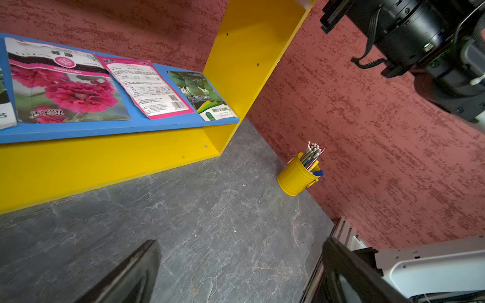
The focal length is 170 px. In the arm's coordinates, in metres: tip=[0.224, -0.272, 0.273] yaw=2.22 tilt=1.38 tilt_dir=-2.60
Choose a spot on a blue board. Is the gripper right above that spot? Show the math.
Blue board: at (39, 135)
Going straight down, the gripper lands: below the image
Error right in the image ≈ -0.195 m
Error up in the image ≈ 0.118 m
Image right, in the arm's axes = (cos(yaw), sin(yaw)) = (cos(2.22), sin(2.22)) = (-0.605, 0.797)
Image up, in the arm's axes = (-sin(yaw), cos(yaw)) = (-0.797, -0.605)
Move = error right × image right + error up × image up = -0.195 × (-0.605, 0.797) + 0.118 × (-0.797, -0.605) = (0.024, -0.227) m
Target = tip + move = (0.224, -0.272) + (0.024, -0.227) = (0.248, -0.499) m
Distance to move = √(0.024² + (-0.227)²) = 0.228 m
Lined up (within 0.02 m)? 0.228 ≥ 0.02, so no
